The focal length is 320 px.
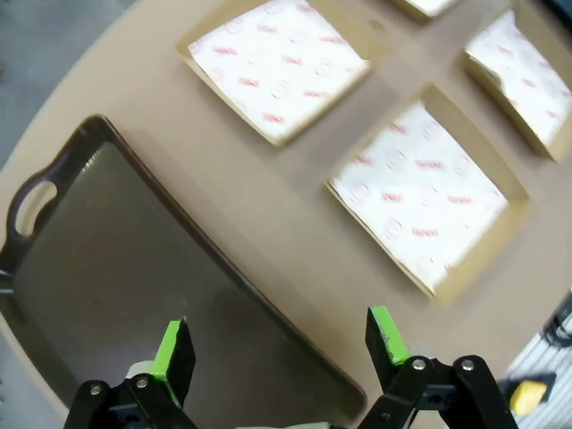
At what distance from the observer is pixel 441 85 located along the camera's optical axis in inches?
10.53

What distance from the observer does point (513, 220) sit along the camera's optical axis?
9.61 inches

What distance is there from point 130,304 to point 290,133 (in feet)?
0.73

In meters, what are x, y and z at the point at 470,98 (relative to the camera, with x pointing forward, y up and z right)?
(0.265, 0.117, 0.180)

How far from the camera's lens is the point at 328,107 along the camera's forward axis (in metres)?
0.28

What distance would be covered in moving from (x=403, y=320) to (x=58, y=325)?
37.1 cm

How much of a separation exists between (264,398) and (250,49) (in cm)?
33.3

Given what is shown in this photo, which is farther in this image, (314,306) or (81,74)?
(81,74)

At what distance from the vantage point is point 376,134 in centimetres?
26.4

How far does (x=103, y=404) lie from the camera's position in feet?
0.25

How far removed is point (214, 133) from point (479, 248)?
264 millimetres

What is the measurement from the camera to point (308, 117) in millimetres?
276

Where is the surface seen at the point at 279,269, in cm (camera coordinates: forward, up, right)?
(27.8, -4.4, -0.5)

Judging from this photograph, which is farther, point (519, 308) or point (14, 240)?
point (14, 240)

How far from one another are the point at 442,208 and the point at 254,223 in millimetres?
169

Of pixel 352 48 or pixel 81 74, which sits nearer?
pixel 352 48

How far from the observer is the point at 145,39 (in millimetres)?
295

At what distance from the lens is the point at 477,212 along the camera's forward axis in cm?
26.3

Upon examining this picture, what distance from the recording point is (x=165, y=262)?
0.924ft

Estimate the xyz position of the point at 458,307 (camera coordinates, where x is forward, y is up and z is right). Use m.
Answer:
(0.264, -0.083, 0.161)

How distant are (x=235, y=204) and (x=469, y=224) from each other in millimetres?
214
